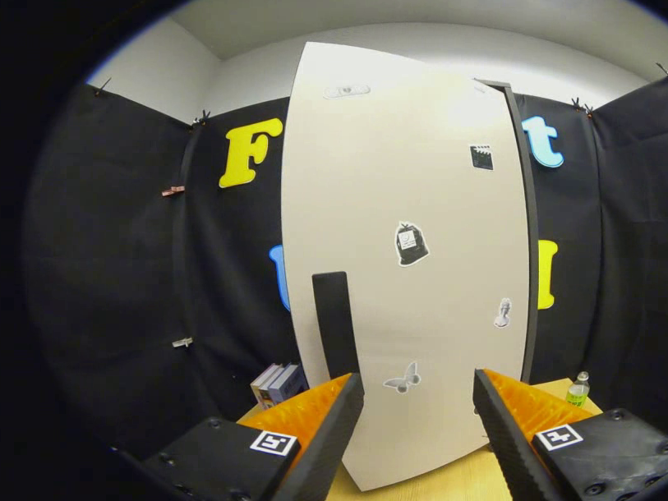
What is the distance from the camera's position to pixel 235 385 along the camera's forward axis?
0.862m

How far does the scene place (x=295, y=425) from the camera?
0.293 ft

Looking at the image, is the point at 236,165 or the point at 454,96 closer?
the point at 454,96

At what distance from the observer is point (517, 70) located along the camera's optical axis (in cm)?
77.6

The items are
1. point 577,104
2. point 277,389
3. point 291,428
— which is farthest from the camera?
point 577,104

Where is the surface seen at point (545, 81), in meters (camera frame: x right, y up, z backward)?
(0.901, 0.994, -0.742)

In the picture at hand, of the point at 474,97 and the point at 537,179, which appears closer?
the point at 474,97

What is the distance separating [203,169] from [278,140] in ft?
1.161

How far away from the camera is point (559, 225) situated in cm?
76.9

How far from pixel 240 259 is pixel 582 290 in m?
1.361

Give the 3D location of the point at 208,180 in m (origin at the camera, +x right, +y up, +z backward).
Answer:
(-0.530, 0.317, -0.976)

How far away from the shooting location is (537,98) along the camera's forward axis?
2.476 feet

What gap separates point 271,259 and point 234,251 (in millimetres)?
159

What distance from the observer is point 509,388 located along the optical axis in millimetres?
92

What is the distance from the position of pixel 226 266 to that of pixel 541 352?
1310 mm

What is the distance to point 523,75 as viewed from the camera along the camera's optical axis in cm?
77.1

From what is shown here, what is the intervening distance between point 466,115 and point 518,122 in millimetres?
114

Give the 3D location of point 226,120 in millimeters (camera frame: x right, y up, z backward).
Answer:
(-521, 632, -982)

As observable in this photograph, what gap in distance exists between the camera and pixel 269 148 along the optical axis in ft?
3.026

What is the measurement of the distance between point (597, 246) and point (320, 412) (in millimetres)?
1252

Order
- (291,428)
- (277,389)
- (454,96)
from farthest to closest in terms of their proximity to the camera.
(277,389), (454,96), (291,428)

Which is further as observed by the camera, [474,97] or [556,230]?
[556,230]

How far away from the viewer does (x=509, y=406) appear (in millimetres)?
77
